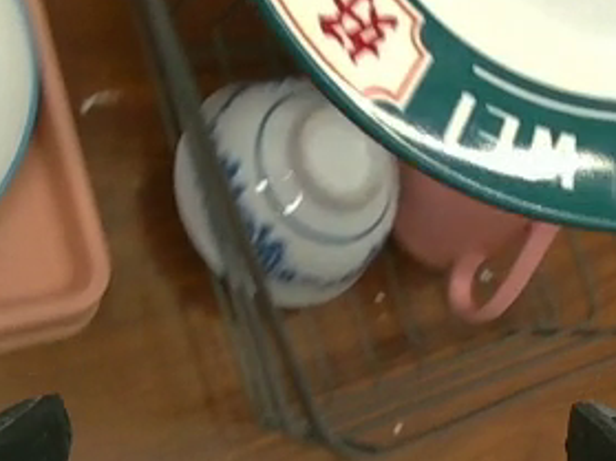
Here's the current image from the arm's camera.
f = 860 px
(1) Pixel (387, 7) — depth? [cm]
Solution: Estimated at 17.5 cm.
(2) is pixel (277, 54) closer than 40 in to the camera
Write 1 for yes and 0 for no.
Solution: 1
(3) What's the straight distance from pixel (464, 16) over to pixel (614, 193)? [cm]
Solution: It comes to 4.9 cm.
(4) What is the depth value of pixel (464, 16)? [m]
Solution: Looks like 0.179 m.
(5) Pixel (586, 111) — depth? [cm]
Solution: Around 18.3 cm.
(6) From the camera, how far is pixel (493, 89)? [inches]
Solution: Estimated at 7.1 in.
